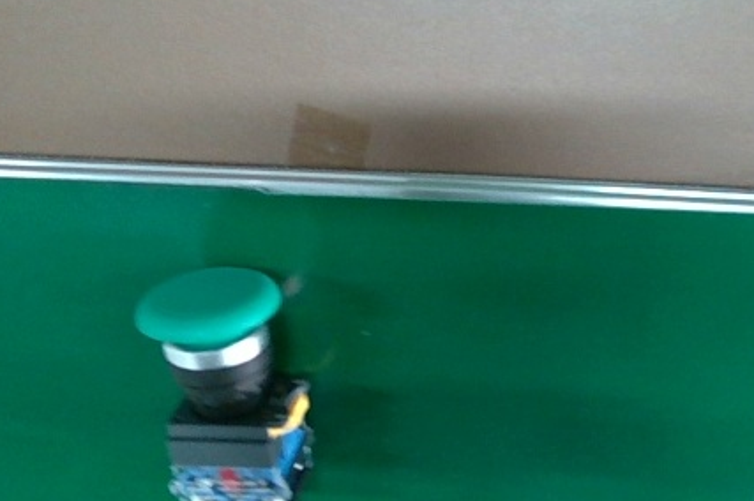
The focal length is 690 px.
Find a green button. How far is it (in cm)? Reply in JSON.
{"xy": [202, 309], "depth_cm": 18.6}
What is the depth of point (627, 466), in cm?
21.9
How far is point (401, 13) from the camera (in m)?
0.240
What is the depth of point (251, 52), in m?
0.250
